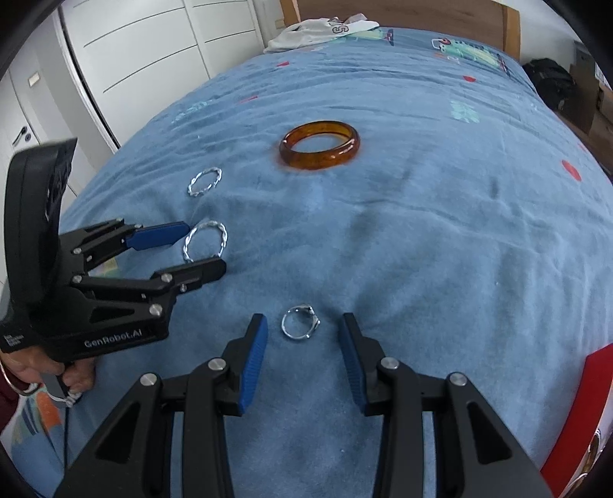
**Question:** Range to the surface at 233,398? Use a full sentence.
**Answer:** Along the camera's viewing axis, the surface at 233,398 is 6.4 cm out.

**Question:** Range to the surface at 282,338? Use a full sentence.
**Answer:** Along the camera's viewing axis, the surface at 282,338 is 11.8 cm out.

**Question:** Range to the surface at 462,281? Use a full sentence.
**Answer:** Along the camera's viewing axis, the surface at 462,281 is 10.9 cm out.

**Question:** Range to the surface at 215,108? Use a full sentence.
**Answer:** Along the camera's viewing axis, the surface at 215,108 is 35.3 cm out.

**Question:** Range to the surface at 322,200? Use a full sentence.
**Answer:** Along the camera's viewing axis, the surface at 322,200 is 16.4 cm out.

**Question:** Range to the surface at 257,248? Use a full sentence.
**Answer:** Along the camera's viewing axis, the surface at 257,248 is 15.3 cm out.

